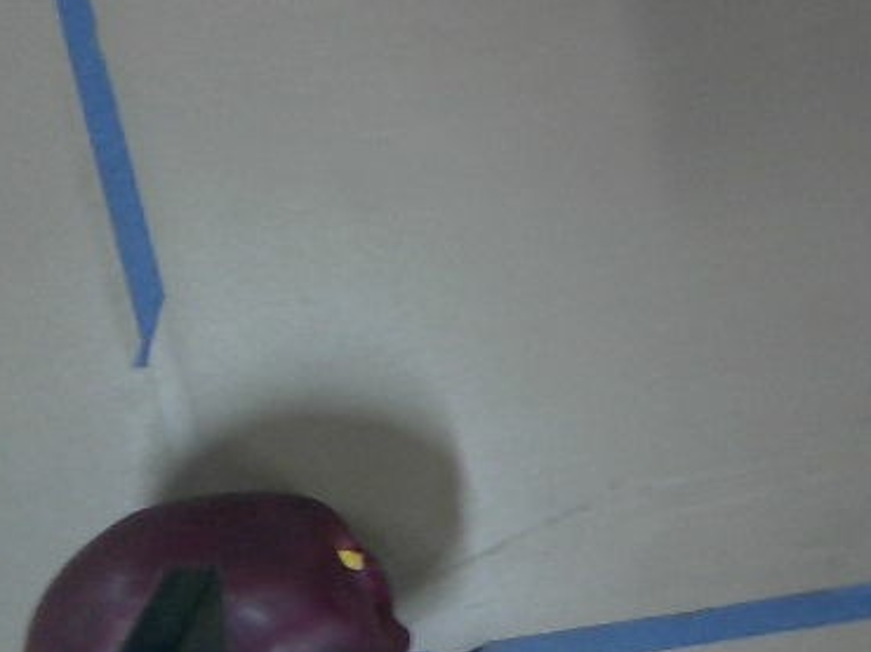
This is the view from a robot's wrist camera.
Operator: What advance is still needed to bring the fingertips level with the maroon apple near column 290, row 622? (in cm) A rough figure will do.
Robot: The forward offset of the maroon apple near column 290, row 622 from the gripper's fingertips along the gripper's pointing direction is 9 centimeters.
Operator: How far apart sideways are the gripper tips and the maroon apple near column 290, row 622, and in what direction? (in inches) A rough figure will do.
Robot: Lining my fingers up with the maroon apple near column 290, row 622 takes a sideways move of 2 inches left.
